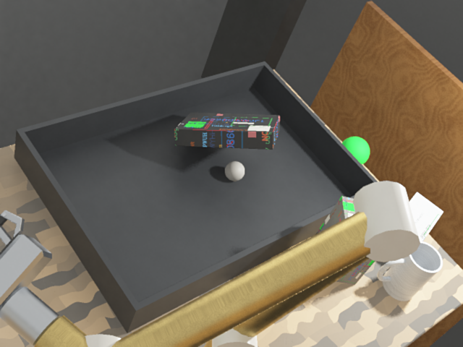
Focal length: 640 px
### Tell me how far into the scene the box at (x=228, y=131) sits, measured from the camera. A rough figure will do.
About 4 ft

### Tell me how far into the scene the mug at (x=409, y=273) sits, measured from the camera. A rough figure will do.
About 4 ft

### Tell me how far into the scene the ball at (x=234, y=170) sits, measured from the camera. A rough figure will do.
About 4 ft

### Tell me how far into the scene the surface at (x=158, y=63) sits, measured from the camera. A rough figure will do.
About 10 ft

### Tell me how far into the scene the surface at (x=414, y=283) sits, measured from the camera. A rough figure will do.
About 4 ft

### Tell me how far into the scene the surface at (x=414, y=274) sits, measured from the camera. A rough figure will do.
About 4 ft

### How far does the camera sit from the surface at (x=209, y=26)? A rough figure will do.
About 11 ft

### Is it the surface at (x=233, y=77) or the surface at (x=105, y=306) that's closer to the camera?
The surface at (x=105, y=306)

